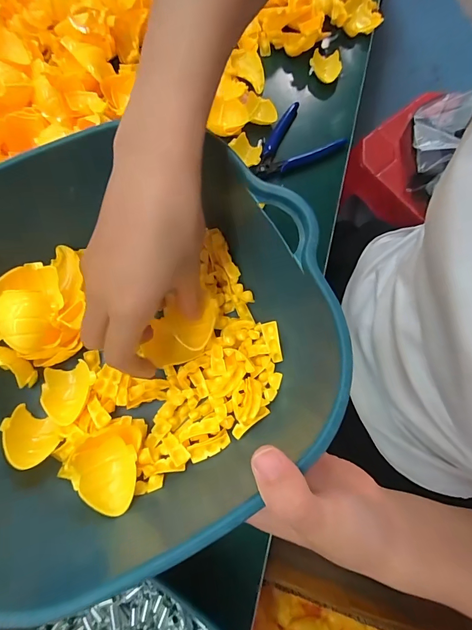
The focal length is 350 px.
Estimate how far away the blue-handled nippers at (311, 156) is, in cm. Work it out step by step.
Opposite edges: (299, 105), (251, 169)
Real span: about 9.3 cm
Apparent span = sqrt((299 - 251)^2 + (169 - 105)^2) = 80 px
Distance from the camera = focal length * real span / apparent span = 350 * 9.3 / 80 = 40.7 cm
